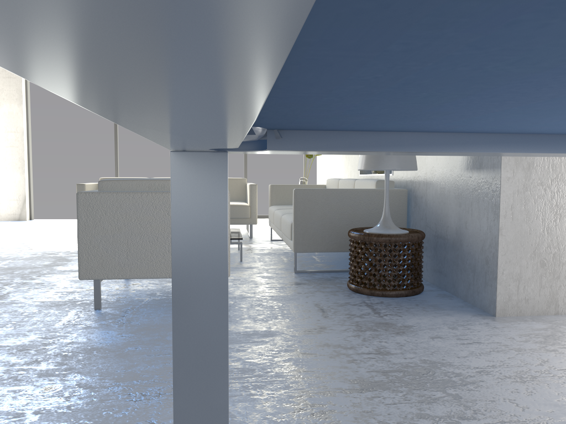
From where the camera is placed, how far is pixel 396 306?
101 inches

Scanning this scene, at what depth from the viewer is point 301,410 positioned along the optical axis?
141 centimetres

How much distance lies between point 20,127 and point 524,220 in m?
7.09

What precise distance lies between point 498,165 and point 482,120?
5.88 feet

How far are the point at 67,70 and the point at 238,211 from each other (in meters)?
5.08

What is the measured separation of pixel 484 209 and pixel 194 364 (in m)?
1.98

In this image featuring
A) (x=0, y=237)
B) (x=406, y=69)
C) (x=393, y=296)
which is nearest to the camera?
(x=406, y=69)

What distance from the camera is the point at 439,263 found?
9.78ft

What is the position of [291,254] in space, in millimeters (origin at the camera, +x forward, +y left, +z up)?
(4261, -70, -368)

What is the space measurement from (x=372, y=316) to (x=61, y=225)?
18.0 feet

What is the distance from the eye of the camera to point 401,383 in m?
1.60

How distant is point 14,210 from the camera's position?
286 inches

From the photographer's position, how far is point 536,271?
2.37 m

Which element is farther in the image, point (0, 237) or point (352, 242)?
point (0, 237)

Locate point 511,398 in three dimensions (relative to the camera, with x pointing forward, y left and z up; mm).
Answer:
(1494, -697, -569)

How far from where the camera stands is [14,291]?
284 cm

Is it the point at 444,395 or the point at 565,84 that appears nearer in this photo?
the point at 565,84

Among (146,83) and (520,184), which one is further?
(520,184)

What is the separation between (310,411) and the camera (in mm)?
1405

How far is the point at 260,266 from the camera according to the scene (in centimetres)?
365

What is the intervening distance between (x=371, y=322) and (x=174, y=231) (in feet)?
5.23

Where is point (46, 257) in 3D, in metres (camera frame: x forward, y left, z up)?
(4.03, 1.94, -0.37)

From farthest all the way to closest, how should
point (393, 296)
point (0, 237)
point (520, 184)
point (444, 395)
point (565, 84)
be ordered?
point (0, 237) → point (393, 296) → point (520, 184) → point (444, 395) → point (565, 84)
